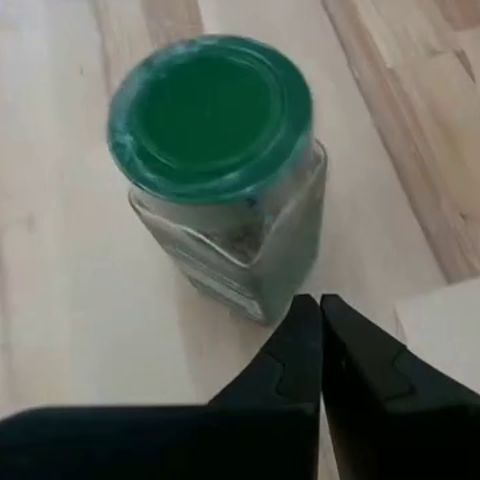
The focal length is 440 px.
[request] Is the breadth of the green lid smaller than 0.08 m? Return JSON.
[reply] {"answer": true}
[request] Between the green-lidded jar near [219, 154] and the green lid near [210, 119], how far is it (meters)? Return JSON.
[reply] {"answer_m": 0.008}
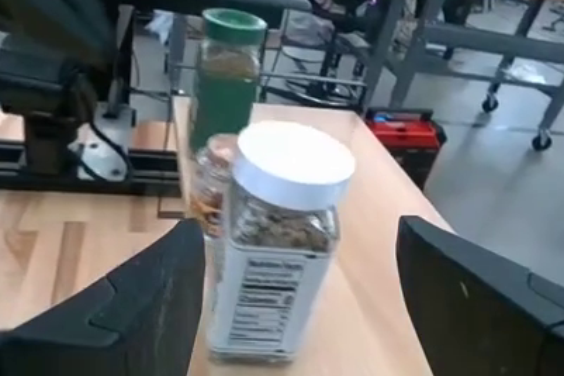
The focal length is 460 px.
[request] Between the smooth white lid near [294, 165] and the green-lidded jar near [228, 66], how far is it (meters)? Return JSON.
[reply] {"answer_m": 0.166}
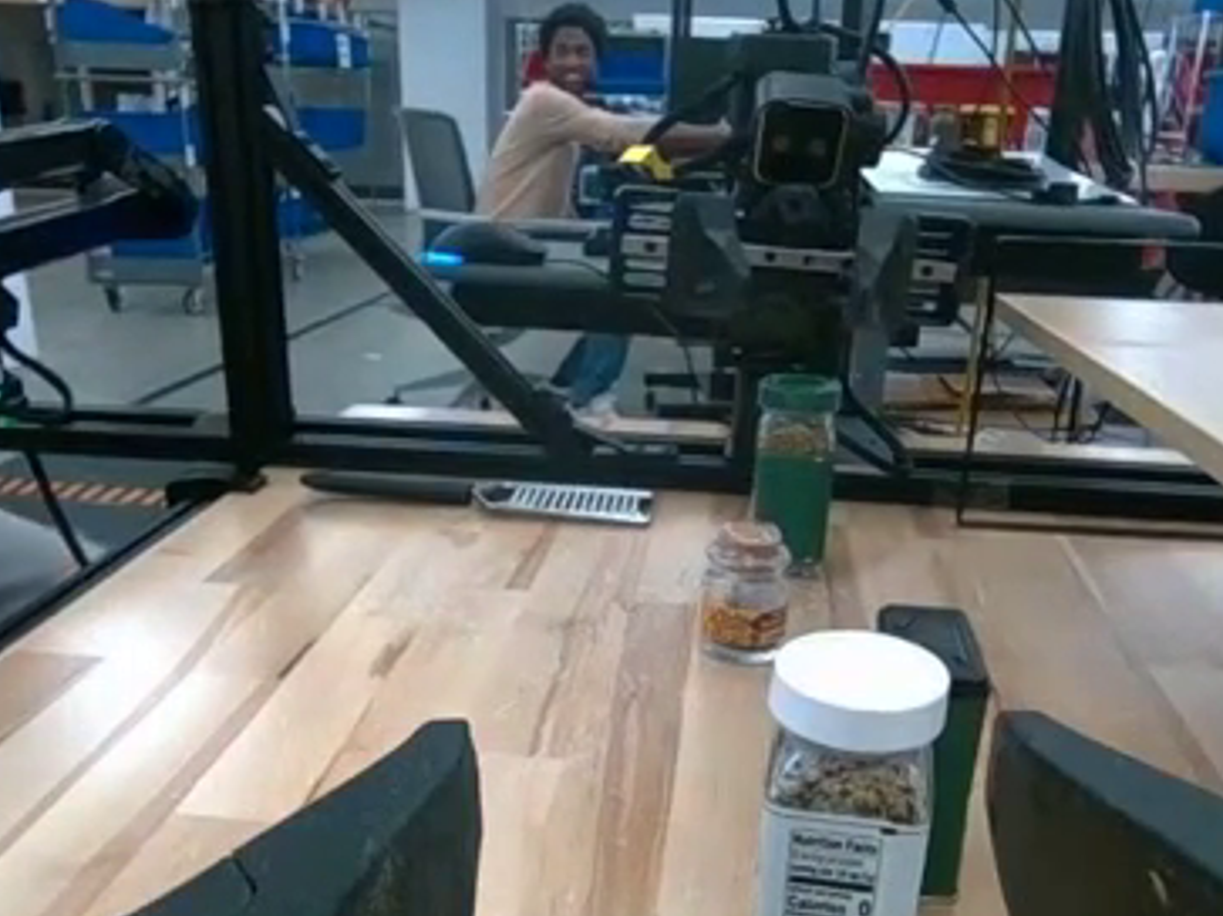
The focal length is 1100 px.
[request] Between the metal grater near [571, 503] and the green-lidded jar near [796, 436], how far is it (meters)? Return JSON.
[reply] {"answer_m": 0.192}
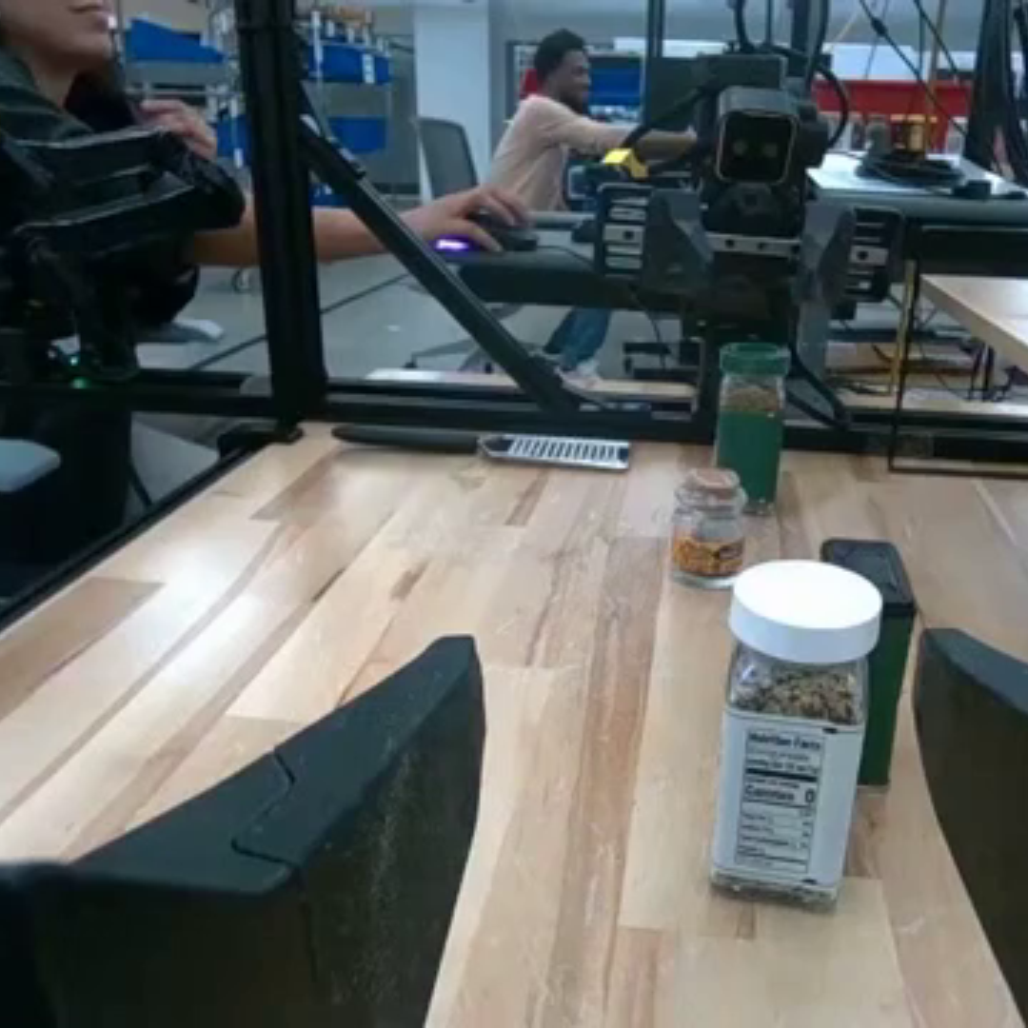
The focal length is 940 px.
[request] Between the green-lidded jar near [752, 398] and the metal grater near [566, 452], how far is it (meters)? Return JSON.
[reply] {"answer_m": 0.188}
